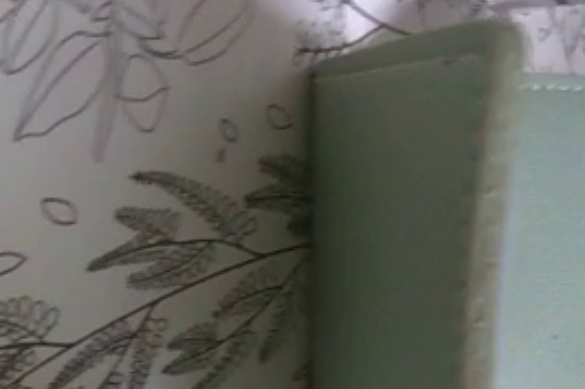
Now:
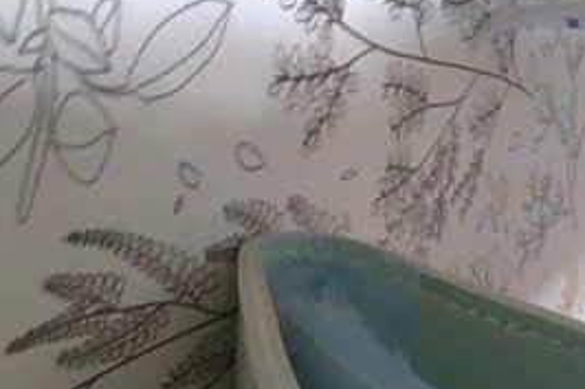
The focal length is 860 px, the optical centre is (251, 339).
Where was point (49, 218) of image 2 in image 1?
[118, 159]
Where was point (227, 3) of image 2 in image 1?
out of view
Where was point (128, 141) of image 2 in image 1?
[178, 98]
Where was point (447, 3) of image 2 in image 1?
out of view
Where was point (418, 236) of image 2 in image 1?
hidden
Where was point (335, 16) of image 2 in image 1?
out of view
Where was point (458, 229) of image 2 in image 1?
hidden
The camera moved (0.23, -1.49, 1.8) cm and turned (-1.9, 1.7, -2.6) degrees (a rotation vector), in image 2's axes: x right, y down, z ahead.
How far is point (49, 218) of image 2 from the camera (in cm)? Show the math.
Same point in image 1: (118, 159)
Lens distortion: small
With the camera's turn undone = (118, 159) rotated by (1.9, -1.7, 2.6) degrees = (100, 122)
Shift in y = 122 - 218 = -96 px
Pixels from centre = 122 - 339 = -217 px
Depth = (focal length * move down - pixels from centre * move ahead) / shift = (860 * (-1.49) - (-217) * 1.8) / (-96) = (-1281.4 - (-390.6)) / (-96) = -890.8 / (-96) = 9.3 cm
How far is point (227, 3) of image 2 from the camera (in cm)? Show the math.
Same point in image 1: out of view, so can't triangulate
Depth ~ 10.7 cm
